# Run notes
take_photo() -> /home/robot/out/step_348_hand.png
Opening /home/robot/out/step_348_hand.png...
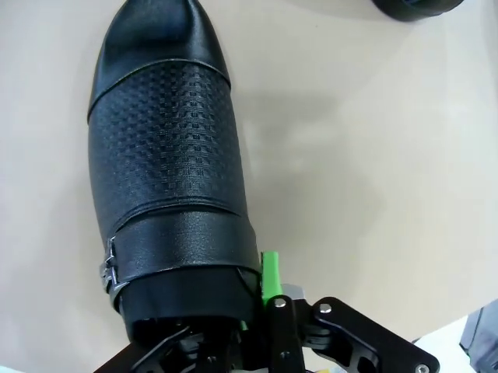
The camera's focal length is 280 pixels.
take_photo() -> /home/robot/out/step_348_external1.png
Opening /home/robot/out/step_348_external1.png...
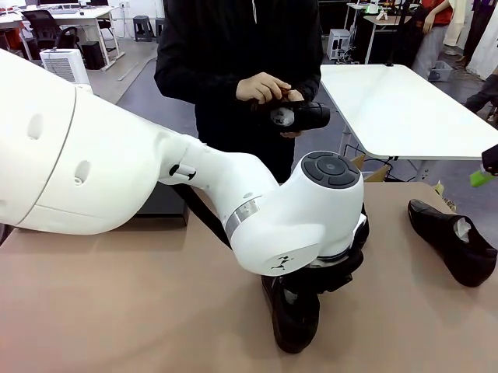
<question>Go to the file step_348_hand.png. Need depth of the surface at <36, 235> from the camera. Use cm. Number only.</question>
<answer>18.4</answer>
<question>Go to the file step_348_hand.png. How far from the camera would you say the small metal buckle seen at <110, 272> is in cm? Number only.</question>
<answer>10.4</answer>
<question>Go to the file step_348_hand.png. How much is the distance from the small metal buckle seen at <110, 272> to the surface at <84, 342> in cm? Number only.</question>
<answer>18.4</answer>
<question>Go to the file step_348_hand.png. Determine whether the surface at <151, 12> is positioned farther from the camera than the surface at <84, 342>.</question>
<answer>No.</answer>
